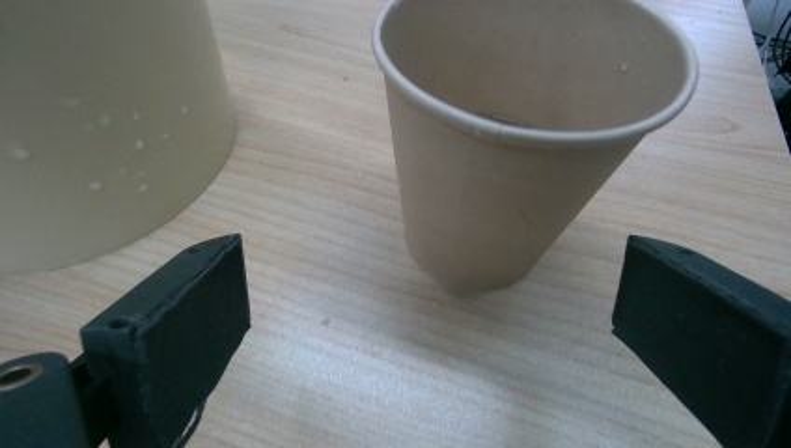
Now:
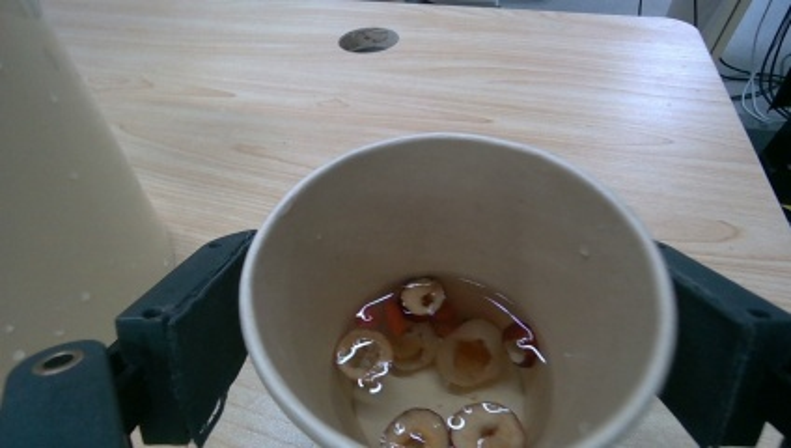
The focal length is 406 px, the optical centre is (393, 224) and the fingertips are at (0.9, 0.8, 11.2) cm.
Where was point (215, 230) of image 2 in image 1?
[270, 93]
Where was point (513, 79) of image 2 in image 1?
out of view
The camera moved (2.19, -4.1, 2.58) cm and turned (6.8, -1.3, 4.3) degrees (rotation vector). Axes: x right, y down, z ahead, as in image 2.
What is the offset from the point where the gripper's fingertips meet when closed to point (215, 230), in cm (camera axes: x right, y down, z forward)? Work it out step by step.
In image 1: (270, 93)
Lens distortion: small
Corrected for the turn = (270, 93) rotated by (-6.8, 1.3, -4.3) degrees = (276, 154)
Disparity in y = 154 - 230 = -76 px
Pixels from centre = 154 - 224 = -70 px
Depth = (focal length * move down - pixels from centre * move ahead) / disparity = (406 * (-4.1) - (-70) * 2.58) / (-76) = (-1664.6 - (-180.6)) / (-76) = -1484 / (-76) = 19.5 cm
Right of the camera = (x - centre x) * depth / focal length = (215 - 393) * 19.5 / 406 = -8.5 cm
Down from the camera = (y - centre y) * depth / focal length = (230 - 224) * 19.5 / 406 = 0.3 cm
From the fingertips = (right, down, depth) - fingertips = (-8.5, 0.3, 19.5) - (0.9, 0.8, 11.2) = (-9.4, -0.5, 8.3) cm
Between the fingers? no
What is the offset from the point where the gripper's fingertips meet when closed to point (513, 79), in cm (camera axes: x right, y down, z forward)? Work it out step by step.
In image 1: out of view, so can't triangulate
Estimated depth ≈ 27.6 cm
Right of the camera = (x - centre x) * depth / focal length = (513 - 393) * 27.6 / 406 = 8.2 cm
Down from the camera = (y - centre y) * depth / focal length = (79 - 224) * 27.6 / 406 = -9.9 cm
From the fingertips = (right, down, depth) - fingertips = (8.2, -9.9, 27.6) - (0.9, 0.8, 11.2) = (7.3, -10.7, 16.4) cm
Between the fingers? no
